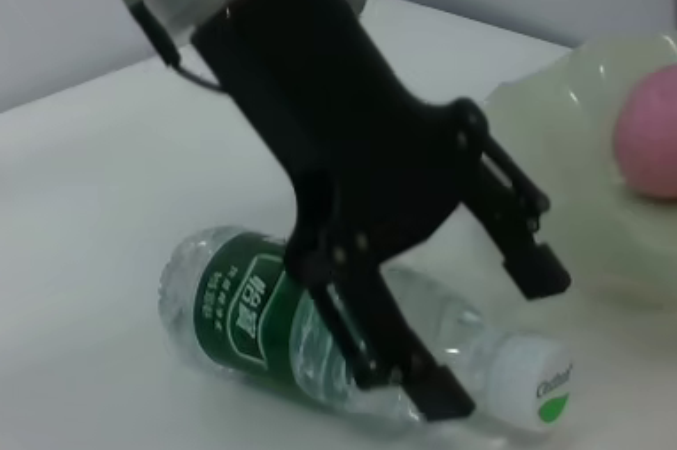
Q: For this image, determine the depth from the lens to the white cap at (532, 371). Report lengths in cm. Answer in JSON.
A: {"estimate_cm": 36.0}
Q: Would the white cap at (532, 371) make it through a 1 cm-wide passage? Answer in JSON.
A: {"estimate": false}
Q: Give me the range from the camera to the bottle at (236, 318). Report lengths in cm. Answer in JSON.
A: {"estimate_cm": 41.3}
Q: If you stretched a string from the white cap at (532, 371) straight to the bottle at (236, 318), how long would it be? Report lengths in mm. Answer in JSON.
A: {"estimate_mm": 117}
